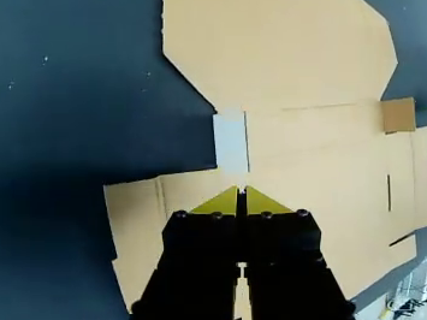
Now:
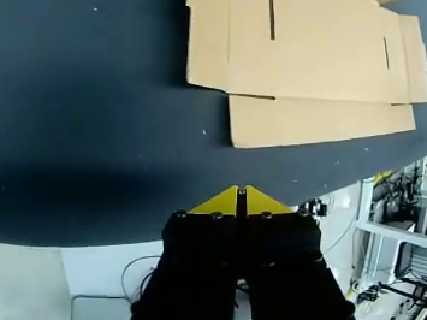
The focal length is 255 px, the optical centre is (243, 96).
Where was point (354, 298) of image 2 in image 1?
[389, 316]
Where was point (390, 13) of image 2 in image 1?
[398, 138]
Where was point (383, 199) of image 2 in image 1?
hidden
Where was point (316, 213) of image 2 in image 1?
hidden
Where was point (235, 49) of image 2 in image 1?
hidden
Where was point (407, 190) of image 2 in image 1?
out of view
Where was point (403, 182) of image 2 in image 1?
out of view
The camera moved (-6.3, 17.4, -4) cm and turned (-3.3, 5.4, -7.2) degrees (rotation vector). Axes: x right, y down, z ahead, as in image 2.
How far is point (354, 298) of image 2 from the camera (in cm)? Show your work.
Same point in image 1: (389, 316)
Lens distortion: too large to triangulate
Depth ≈ 140.5 cm
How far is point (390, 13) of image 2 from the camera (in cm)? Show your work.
Same point in image 1: (398, 138)
Lens distortion: too large to triangulate
Depth ≈ 31.7 cm
